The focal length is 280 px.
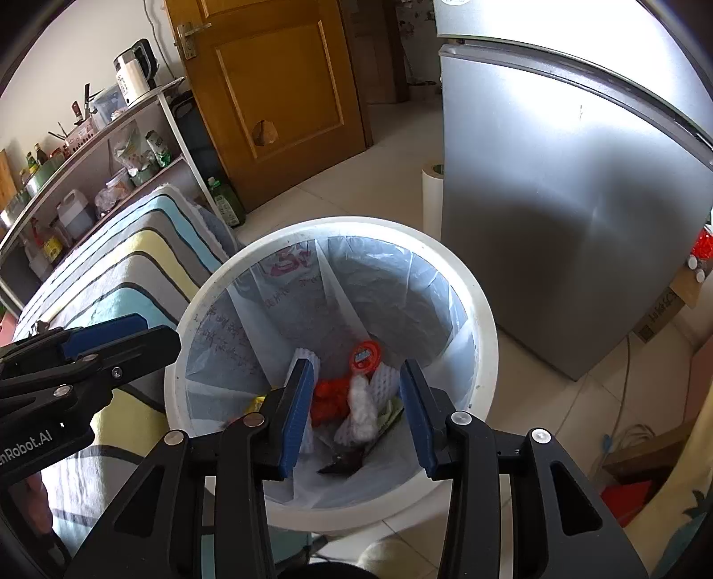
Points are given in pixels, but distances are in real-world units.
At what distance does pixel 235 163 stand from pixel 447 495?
1360 millimetres

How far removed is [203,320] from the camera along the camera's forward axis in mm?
217

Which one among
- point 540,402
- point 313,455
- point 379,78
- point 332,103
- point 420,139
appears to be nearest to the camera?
point 313,455

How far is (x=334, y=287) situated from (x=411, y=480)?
0.697ft

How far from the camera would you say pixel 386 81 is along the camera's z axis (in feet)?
6.582

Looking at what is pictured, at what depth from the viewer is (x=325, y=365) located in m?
0.335

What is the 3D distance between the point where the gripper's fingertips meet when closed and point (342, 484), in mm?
105

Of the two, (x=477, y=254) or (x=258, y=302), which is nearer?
(x=258, y=302)

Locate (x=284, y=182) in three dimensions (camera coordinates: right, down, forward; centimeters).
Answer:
(-34.1, -57.0, 122.5)

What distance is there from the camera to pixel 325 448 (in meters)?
0.256

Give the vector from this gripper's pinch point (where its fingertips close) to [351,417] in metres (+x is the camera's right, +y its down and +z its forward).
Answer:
(-0.004, 0.090, 0.144)

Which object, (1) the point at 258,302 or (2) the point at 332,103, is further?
(2) the point at 332,103

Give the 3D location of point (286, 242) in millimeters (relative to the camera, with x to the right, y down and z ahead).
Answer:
(-64, -54, 250)

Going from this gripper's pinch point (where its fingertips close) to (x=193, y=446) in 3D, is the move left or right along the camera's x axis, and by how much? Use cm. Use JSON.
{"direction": "left", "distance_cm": 5.1}

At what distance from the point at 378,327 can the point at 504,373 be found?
43.6 cm

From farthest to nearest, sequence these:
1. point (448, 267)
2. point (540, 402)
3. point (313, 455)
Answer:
point (540, 402), point (313, 455), point (448, 267)

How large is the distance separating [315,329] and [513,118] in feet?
1.350

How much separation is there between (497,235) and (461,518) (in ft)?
1.709

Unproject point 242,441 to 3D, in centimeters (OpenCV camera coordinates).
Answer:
(-3.1, 4.0, 6.5)

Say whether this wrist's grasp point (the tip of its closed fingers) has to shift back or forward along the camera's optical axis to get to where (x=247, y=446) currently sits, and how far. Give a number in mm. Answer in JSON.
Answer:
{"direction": "back", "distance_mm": 66}

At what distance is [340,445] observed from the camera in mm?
272

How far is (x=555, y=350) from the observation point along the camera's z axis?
49.2 centimetres

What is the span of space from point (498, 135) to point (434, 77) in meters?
3.070

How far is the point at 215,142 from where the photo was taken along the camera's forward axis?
2.950 feet

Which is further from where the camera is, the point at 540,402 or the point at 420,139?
the point at 420,139

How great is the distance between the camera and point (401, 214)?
100.9cm

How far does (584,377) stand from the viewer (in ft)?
1.649
